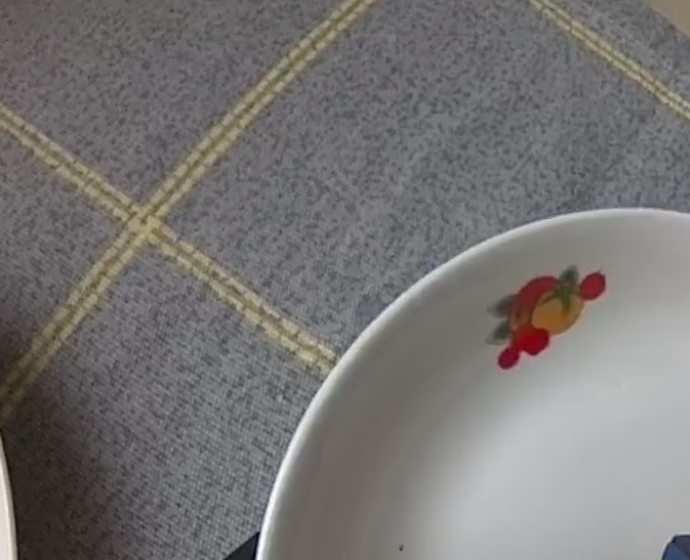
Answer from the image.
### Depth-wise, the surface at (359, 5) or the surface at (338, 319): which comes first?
surface at (338, 319)

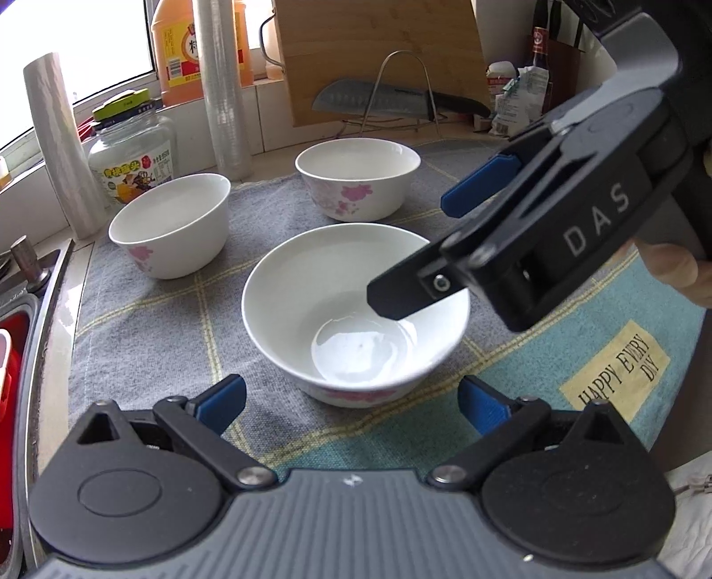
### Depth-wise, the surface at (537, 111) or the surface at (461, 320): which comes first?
surface at (461, 320)

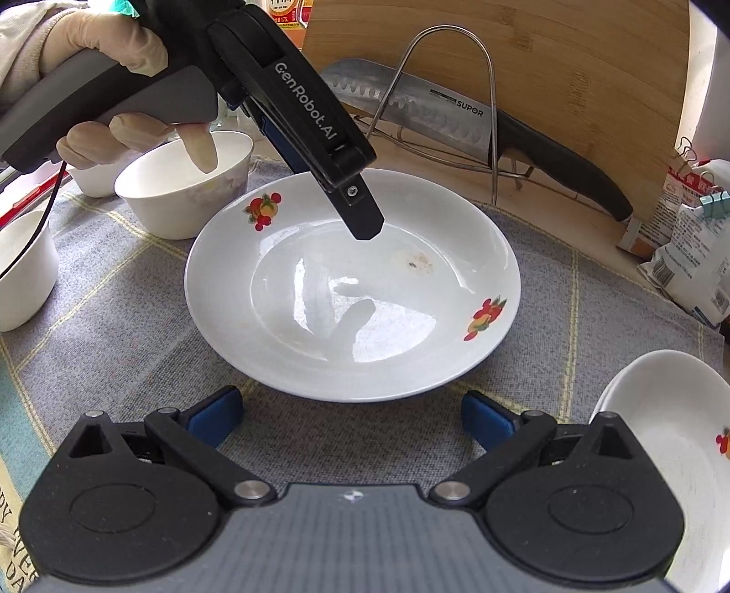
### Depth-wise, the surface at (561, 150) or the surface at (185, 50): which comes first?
surface at (185, 50)

